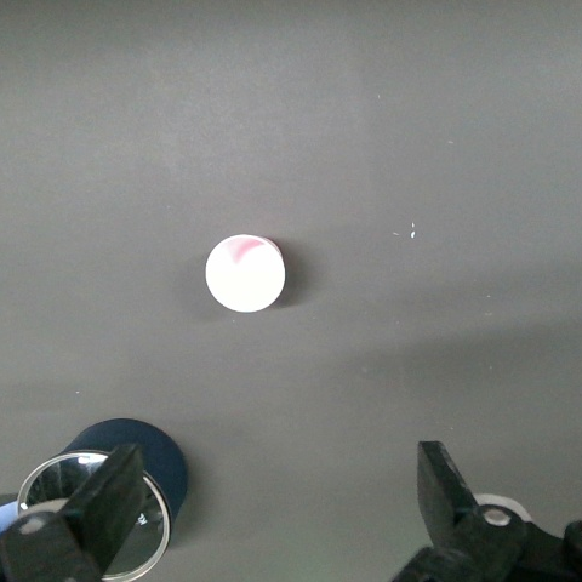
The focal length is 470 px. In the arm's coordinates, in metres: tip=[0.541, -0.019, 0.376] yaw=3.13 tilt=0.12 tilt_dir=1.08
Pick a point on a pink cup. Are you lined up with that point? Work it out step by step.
Pink cup: pixel (246, 273)
Spot straight below the gripper: (320, 288)
Error right in the picture ≈ -0.075 m
Error up in the picture ≈ 0.023 m
Picture right, in the arm's axes = (cos(yaw), sin(yaw)) = (cos(3.13), sin(3.13)) = (-1.000, 0.012)
Picture up, in the arm's axes = (-sin(yaw), cos(yaw)) = (-0.012, -1.000)
Move = error right · picture right + error up · picture up = -0.075 · (-1.000, 0.012) + 0.023 · (-0.012, -1.000) = (0.075, -0.024) m
Goal = tip + move = (0.541, -0.019) + (0.075, -0.024) = (0.616, -0.043) m
Distance to move = √(0.075² + (-0.024)²) = 0.079 m
Lined up (within 0.02 m)? 0.079 ≥ 0.02, so no
